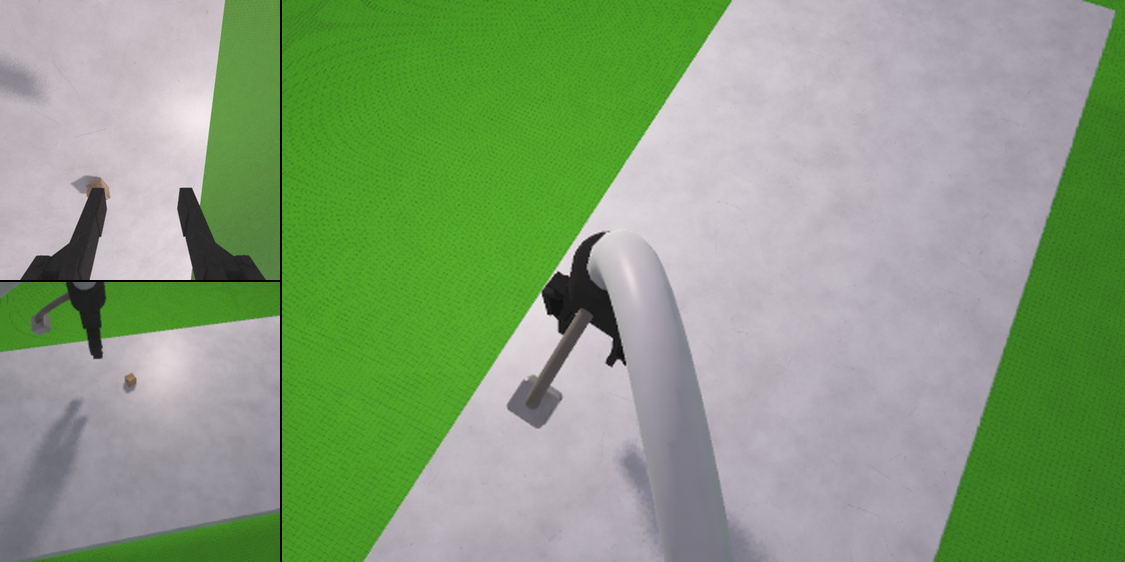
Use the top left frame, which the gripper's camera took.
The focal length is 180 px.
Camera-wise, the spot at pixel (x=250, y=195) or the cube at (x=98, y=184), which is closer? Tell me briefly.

Looks like the cube at (x=98, y=184).

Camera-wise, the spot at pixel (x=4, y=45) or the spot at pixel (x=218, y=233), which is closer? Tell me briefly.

Looks like the spot at pixel (x=4, y=45).

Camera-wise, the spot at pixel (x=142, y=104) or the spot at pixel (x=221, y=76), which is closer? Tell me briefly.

Looks like the spot at pixel (x=142, y=104).

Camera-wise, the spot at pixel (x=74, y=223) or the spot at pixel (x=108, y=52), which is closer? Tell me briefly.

Looks like the spot at pixel (x=108, y=52).

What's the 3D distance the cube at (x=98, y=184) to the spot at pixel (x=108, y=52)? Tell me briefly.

Close to 16.6 cm.

